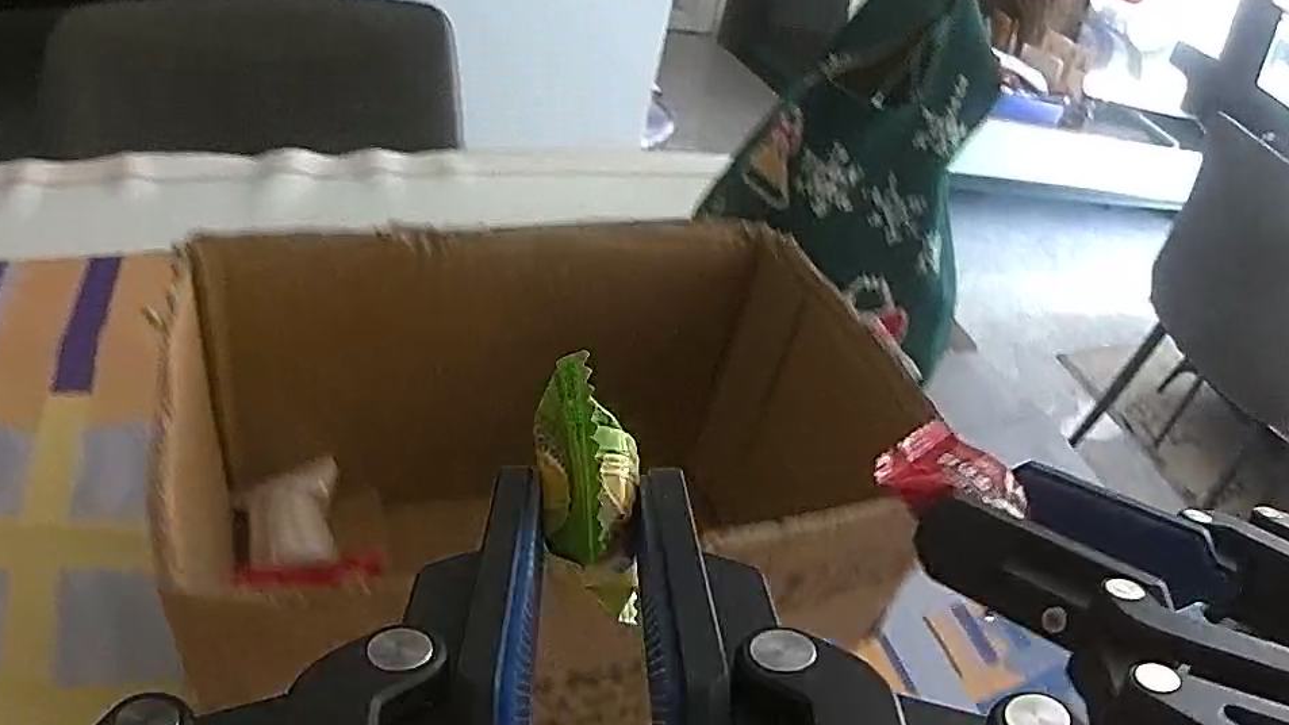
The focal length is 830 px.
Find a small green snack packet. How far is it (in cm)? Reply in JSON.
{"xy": [586, 457], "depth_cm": 11.9}
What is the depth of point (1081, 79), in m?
2.42
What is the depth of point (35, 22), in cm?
261.6
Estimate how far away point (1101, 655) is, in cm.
10.1
